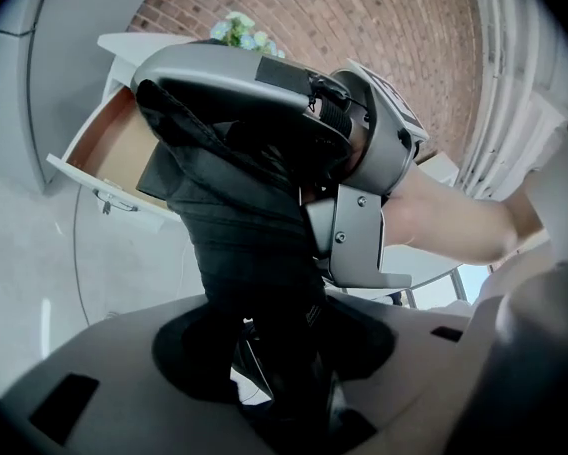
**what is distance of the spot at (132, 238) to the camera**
54.5 centimetres

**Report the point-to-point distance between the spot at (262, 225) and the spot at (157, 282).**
83.6 centimetres

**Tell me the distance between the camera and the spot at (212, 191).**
6.0 centimetres

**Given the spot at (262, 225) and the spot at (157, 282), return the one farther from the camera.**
the spot at (157, 282)

